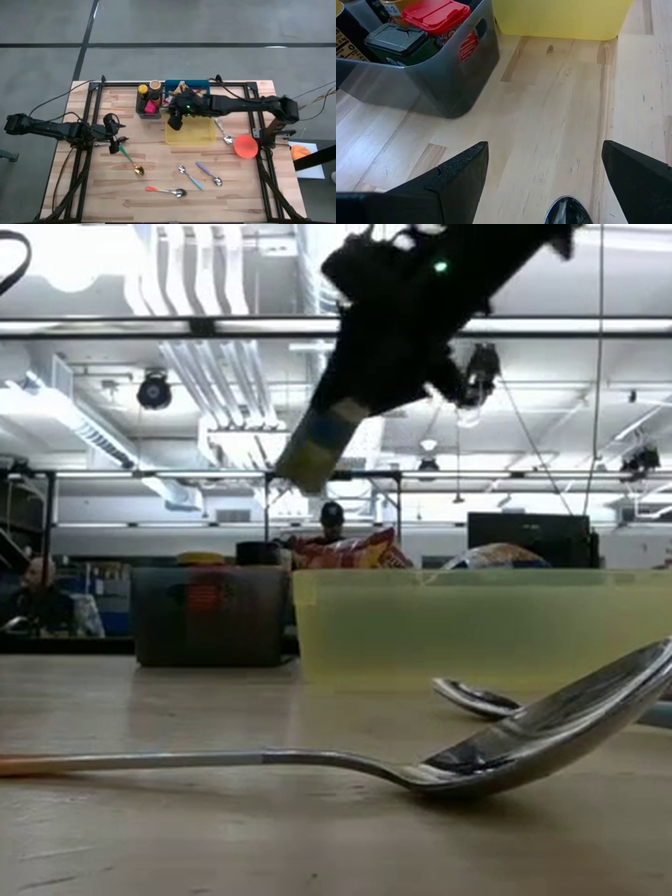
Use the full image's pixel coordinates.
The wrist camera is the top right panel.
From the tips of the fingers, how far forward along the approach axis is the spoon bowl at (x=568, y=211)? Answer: 0.6 cm
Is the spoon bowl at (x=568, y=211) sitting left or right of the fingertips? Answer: right
